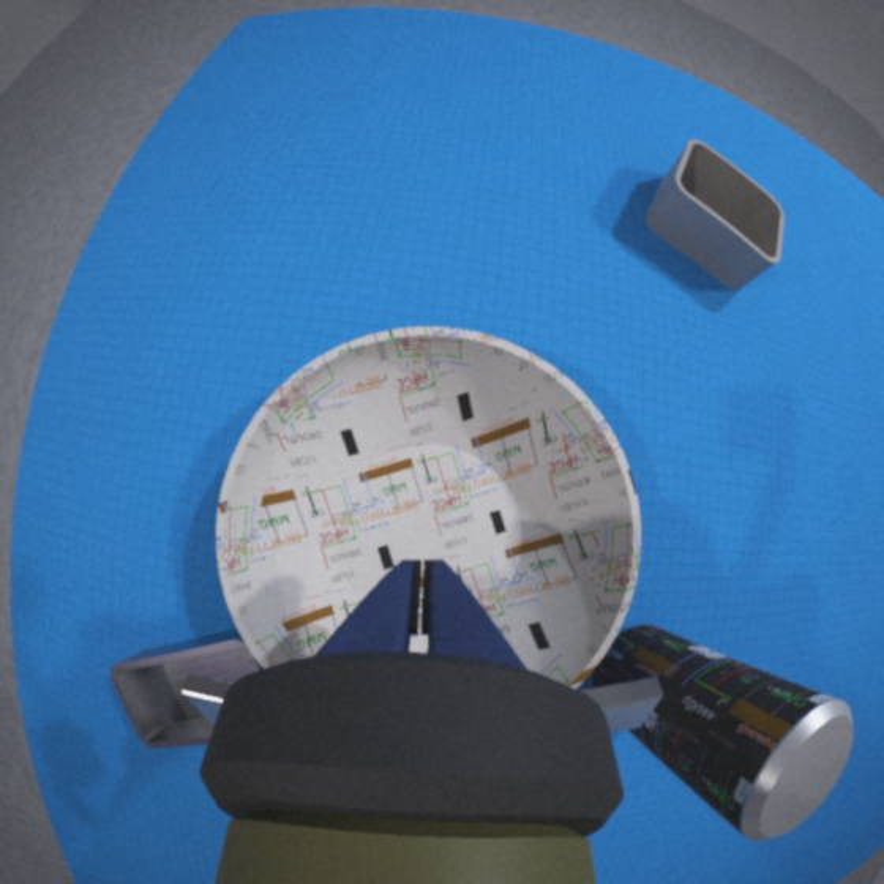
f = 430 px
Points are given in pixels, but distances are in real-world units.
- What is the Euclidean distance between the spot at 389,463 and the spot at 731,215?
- 318 mm
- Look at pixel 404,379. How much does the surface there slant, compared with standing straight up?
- 46°
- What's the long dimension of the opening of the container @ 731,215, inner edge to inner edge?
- 81 mm
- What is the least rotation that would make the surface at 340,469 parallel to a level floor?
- 31°
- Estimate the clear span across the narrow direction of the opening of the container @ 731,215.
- 69 mm
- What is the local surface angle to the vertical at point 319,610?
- 55°
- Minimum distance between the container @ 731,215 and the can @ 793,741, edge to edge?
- 229 mm
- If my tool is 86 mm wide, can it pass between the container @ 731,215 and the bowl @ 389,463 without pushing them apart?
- Yes
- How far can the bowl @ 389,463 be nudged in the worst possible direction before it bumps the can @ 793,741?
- 22 mm
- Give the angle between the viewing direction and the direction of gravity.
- 10°
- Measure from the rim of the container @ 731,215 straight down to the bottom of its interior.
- 40 mm
